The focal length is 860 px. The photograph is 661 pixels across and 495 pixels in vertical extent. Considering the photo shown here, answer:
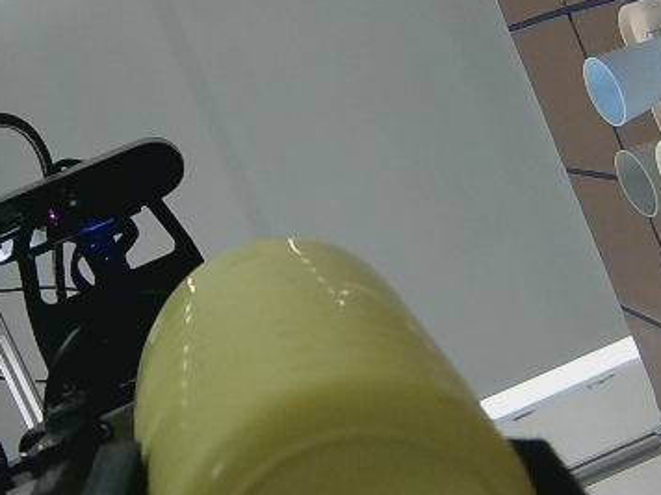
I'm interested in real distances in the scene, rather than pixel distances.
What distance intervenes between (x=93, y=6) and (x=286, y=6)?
1.735 ft

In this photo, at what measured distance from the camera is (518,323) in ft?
8.414

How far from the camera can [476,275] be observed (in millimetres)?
2524

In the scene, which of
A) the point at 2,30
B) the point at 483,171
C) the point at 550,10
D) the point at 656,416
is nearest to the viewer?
the point at 550,10

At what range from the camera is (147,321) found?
11.71 inches

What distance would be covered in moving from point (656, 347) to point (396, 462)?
1.345m

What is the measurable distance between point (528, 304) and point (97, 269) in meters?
2.346

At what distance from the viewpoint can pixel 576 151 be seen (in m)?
1.304

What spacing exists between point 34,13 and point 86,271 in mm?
2167

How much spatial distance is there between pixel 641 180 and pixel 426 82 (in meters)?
1.513

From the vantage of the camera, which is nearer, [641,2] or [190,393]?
[190,393]

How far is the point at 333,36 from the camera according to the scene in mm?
2357

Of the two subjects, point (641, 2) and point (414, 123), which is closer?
point (641, 2)

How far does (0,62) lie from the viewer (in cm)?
226.7

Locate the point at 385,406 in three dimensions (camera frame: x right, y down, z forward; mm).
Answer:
(7, 21, 120)

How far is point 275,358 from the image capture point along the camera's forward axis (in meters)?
0.133

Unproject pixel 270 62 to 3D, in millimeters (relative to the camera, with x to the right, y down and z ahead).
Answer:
(-166, -513, 2351)

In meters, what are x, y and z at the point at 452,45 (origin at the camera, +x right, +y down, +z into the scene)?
(0.338, -0.563, 2.395)

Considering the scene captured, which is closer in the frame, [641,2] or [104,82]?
[641,2]

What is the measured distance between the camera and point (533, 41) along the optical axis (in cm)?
126.4

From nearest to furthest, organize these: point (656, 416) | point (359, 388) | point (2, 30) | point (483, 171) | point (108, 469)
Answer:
point (359, 388), point (108, 469), point (656, 416), point (2, 30), point (483, 171)

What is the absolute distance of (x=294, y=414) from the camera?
0.392 feet

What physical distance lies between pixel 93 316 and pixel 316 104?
2133 millimetres
